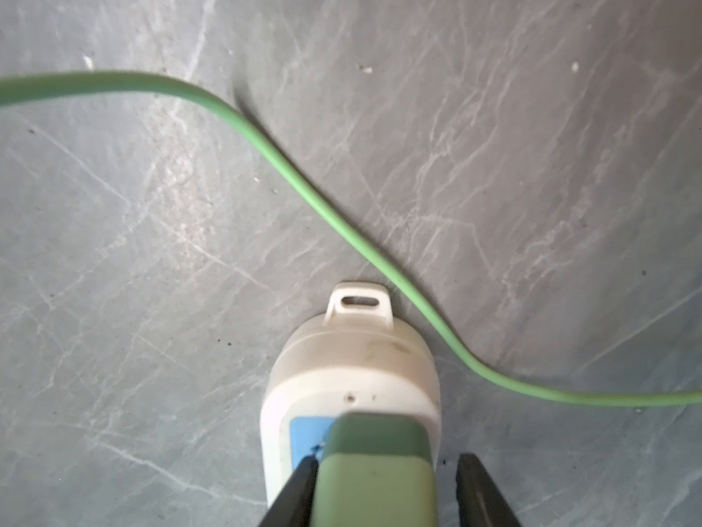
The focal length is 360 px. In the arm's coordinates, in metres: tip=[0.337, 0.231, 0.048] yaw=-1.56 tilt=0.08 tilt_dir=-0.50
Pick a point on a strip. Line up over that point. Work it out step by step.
Strip: pixel (349, 366)
Spot straight below the gripper: (389, 379)
Gap right in the image ≈ -0.011 m
Gap up in the image ≈ 0.026 m
Image right, in the arm's axes = (cos(yaw), sin(yaw)) = (cos(-1.56), sin(-1.56)) = (0.011, -1.000)
Image up, in the arm's axes = (-sin(yaw), cos(yaw)) = (1.000, 0.011)
Move = gap right · image right + gap up · image up = -0.011 · (0.011, -1.000) + 0.026 · (1.000, 0.011) = (0.026, 0.011) m
New position = tip + move = (0.337, 0.231) + (0.026, 0.011) = (0.363, 0.242) m
Distance to move = √(0.026² + 0.011²) = 0.028 m
Lined up already (within 0.02 m)? 0.028 ≥ 0.02, so no
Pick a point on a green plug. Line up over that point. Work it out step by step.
Green plug: pixel (373, 511)
Spot straight below the gripper: (389, 379)
Gap right in the image ≈ -0.005 m
Gap up in the image ≈ 0.013 m, after correcting for the viewing angle (in raw pixels, the point is below the landing spot)
Image right, in the arm's axes = (cos(yaw), sin(yaw)) = (cos(-1.56), sin(-1.56)) = (0.011, -1.000)
Image up, in the arm's axes = (-sin(yaw), cos(yaw)) = (1.000, 0.011)
Move = gap right · image right + gap up · image up = -0.005 · (0.011, -1.000) + 0.013 · (1.000, 0.011) = (0.013, 0.005) m
New position = tip + move = (0.337, 0.231) + (0.013, 0.005) = (0.350, 0.236) m
Distance to move = √(0.013² + 0.005²) = 0.014 m
Lined up already (within 0.02 m)? 0.014 < 0.02, so yes
